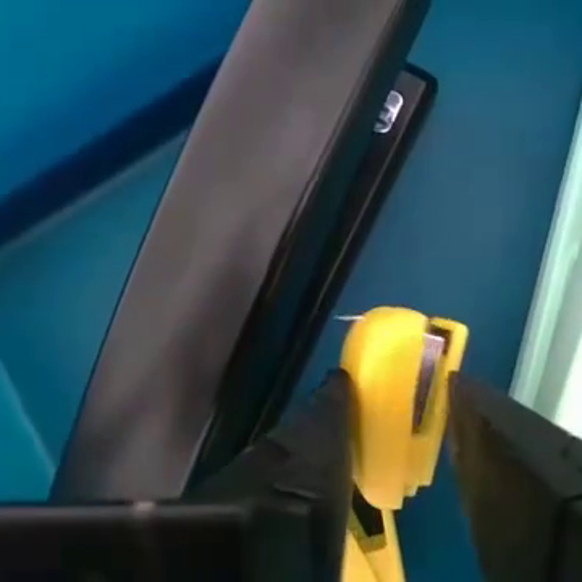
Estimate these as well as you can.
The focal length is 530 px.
Were the photo reflected across its horizontal midline, where would the small yellow stapler near [392, 396] end up, left or right? right
If the black stapler near [264, 243] is nudged a bit to the left in the camera view, does the horizontal gap between it and the small yellow stapler near [392, 396] shrink? no
With a gradient filter shading the upper part of the frame, which of the black stapler near [264, 243] or the small yellow stapler near [392, 396] receives heavier shading? the black stapler
